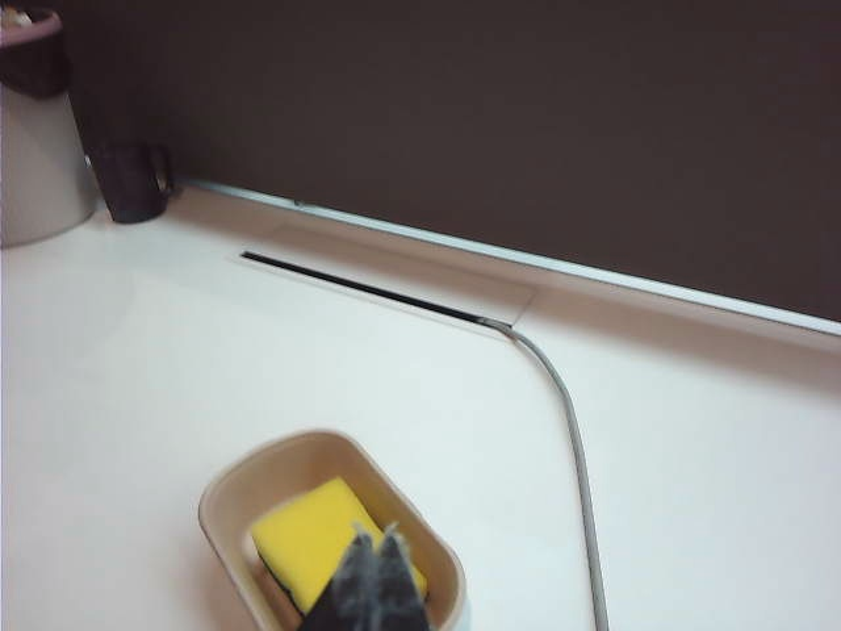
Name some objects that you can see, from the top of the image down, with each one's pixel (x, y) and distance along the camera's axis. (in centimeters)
black mug: [136, 179]; 81.8 cm
beige plastic container: [280, 471]; 43.7 cm
yellow sponge: [302, 542]; 38.1 cm

